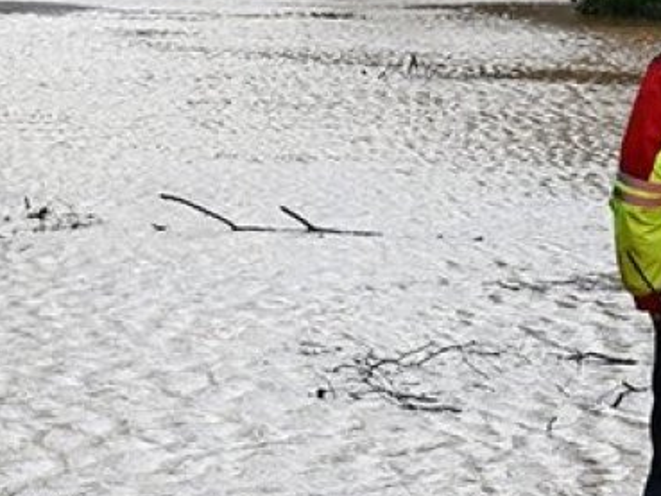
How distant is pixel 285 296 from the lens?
575 inches

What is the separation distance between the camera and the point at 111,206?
17.7 metres

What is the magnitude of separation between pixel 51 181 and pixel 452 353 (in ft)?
20.3

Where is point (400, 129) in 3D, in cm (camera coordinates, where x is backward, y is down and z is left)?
(-2192, -80, -48)

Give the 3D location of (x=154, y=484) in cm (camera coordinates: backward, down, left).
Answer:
(-1059, 77, 57)

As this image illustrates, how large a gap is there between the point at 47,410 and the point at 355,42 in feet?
60.2

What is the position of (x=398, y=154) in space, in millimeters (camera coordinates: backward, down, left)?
(-20395, -589, -431)

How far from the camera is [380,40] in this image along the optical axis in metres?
30.3

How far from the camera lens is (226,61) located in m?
27.6

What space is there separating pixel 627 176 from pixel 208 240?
30.3 ft

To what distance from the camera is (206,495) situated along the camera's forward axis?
1041 centimetres

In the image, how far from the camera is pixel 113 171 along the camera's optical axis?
19.4 meters

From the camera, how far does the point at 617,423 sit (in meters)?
11.6

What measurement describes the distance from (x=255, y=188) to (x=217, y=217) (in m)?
2.09

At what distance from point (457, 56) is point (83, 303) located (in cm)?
1425

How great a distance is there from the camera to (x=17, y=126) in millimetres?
22032

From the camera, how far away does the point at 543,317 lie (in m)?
14.0
